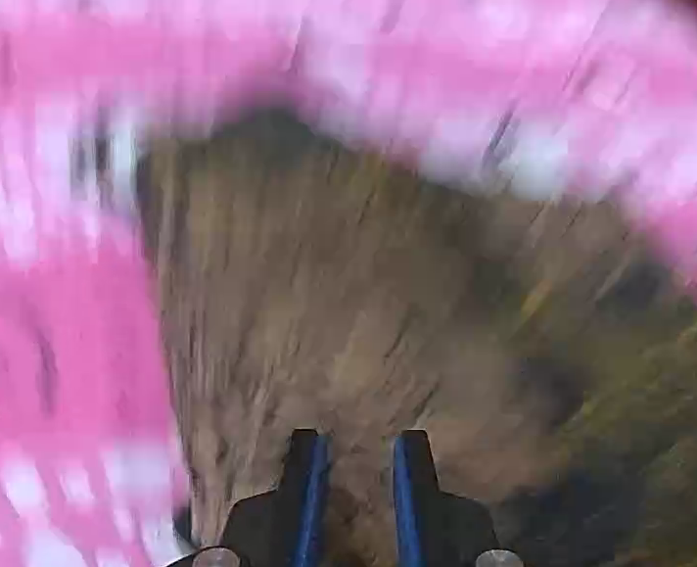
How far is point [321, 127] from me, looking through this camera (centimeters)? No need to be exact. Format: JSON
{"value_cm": 24}
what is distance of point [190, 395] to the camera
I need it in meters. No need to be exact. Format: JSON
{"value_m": 0.15}
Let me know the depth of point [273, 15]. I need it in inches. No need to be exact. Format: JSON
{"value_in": 12}
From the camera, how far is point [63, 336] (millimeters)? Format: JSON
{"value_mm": 182}
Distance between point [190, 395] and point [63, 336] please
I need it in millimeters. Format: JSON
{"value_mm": 61}
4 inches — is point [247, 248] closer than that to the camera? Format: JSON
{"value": false}
